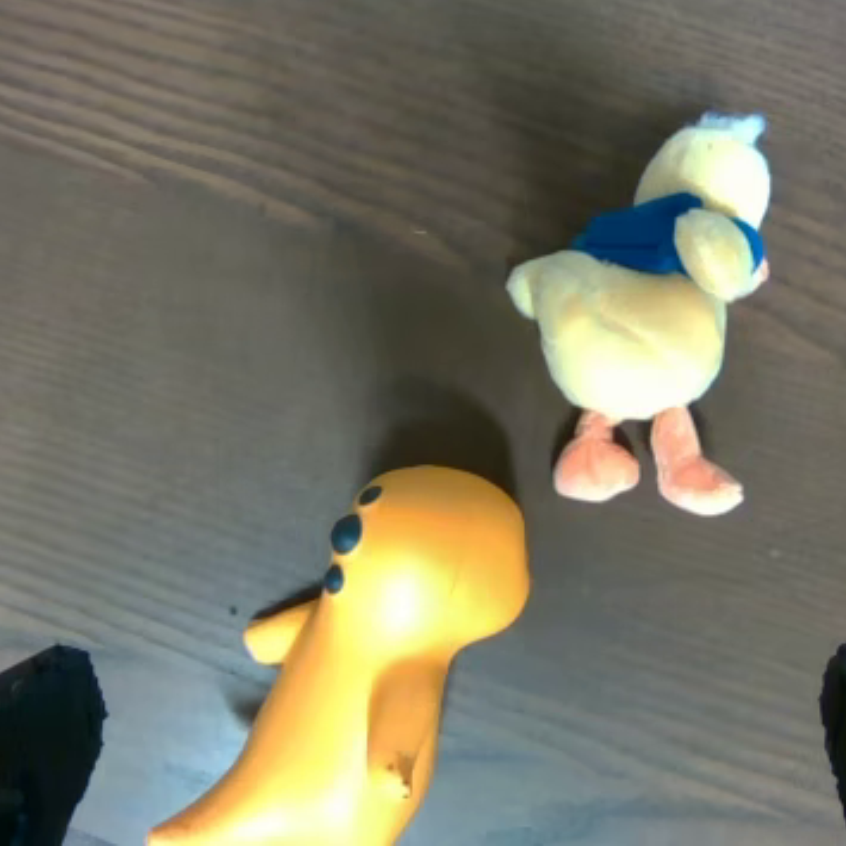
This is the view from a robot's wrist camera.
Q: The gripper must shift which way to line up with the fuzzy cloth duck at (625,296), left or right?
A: right
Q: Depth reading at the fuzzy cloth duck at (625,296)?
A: 255 millimetres
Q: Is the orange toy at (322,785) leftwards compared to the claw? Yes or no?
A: yes
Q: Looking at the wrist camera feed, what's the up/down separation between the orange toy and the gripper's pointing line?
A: down 120 millimetres
